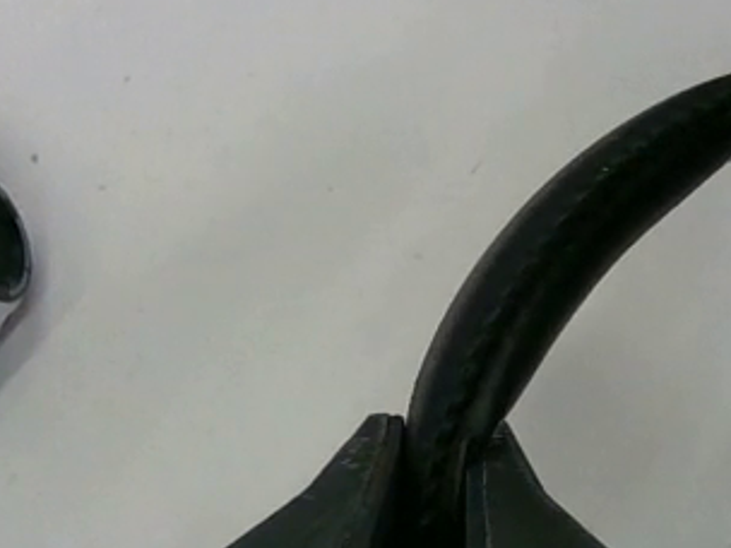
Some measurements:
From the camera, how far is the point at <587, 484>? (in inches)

That's 17.1 inches.

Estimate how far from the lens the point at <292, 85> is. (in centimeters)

That's 55.8 centimeters.

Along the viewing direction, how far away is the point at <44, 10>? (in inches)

23.9 inches or so.

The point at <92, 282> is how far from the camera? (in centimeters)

The camera is 52.1 centimeters from the point at <92, 282>.

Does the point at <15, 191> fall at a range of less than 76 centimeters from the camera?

Yes.

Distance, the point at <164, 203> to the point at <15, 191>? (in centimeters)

Straight line: 8.8 centimeters.

